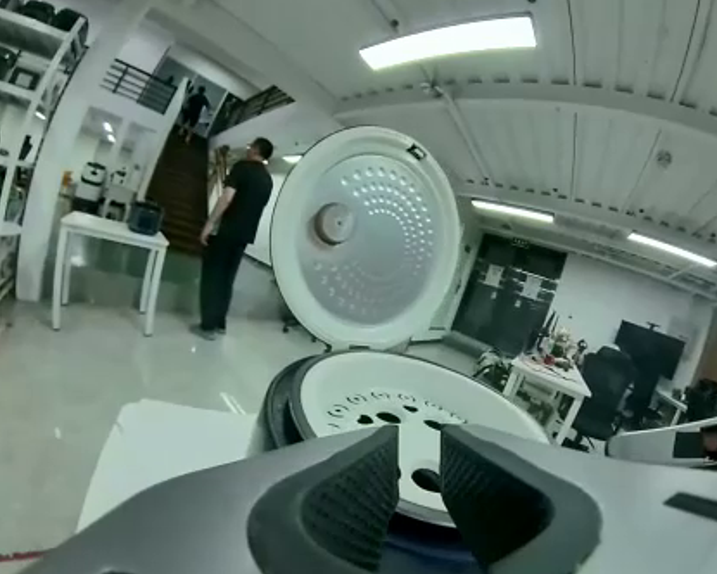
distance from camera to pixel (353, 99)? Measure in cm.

270.2 centimetres

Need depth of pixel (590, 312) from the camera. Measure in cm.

324.7 centimetres

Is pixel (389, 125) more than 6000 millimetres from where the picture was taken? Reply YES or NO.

NO

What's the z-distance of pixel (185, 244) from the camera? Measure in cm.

404.2 centimetres

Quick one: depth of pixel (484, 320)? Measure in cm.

419.9 centimetres

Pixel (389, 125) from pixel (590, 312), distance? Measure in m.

4.240 metres

